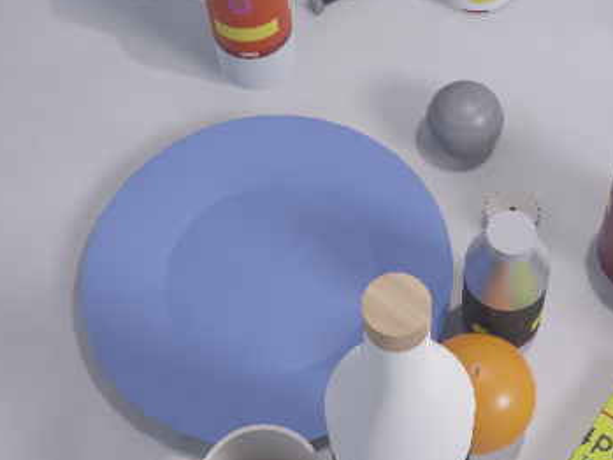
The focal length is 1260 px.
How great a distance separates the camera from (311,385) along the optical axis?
2.742 feet

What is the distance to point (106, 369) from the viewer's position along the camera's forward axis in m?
0.844

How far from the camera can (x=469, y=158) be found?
92.1 centimetres

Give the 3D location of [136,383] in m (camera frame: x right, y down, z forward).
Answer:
(-0.111, 0.100, 0.839)

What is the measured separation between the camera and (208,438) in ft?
2.675

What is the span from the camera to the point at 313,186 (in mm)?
914

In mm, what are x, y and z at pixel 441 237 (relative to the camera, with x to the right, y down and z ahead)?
(94, 6, 872)

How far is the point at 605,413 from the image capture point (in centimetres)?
79.5

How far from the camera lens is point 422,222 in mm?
882

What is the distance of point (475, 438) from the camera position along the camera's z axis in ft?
2.512

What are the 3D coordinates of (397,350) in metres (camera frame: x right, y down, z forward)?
(0.039, 0.052, 0.543)

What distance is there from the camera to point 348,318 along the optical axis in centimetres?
86.2
